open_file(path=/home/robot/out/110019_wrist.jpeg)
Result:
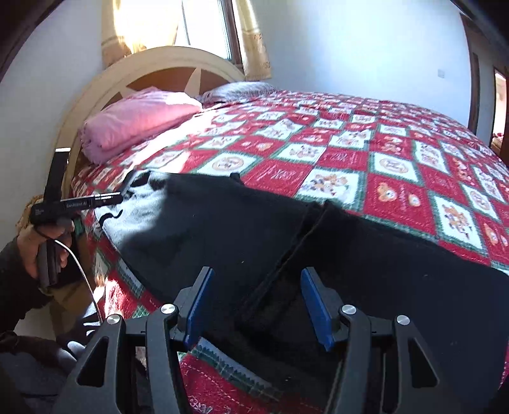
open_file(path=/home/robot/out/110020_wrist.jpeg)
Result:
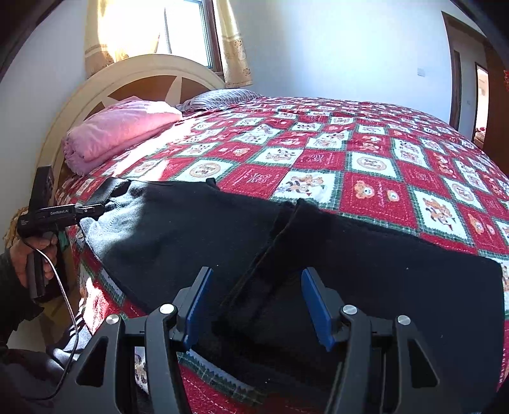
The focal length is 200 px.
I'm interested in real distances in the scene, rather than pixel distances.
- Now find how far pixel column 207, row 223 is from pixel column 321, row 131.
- My estimate is 0.407 meters.
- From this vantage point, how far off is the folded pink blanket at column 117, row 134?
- Around 0.578 meters.
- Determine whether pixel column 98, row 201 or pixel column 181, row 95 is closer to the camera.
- Pixel column 98, row 201 is closest.
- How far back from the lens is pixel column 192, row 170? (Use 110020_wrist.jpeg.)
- Roughly 0.318 meters from the viewpoint.
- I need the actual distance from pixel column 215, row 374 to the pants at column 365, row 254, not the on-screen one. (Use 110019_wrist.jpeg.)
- 0.150 meters
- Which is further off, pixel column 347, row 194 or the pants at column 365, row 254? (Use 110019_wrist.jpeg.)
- Pixel column 347, row 194, I'd say.
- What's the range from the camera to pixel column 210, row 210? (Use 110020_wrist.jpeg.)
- Looks like 0.205 meters.
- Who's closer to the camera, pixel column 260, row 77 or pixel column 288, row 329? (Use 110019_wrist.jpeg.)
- Pixel column 288, row 329 is nearer.
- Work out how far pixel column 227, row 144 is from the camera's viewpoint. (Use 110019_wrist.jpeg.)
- Roughly 0.390 meters from the viewpoint.
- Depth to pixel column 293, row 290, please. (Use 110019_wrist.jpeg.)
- 0.133 meters, roughly.
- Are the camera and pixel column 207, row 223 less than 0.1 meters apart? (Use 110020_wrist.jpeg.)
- no
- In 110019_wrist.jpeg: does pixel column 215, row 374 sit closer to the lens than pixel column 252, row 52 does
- yes
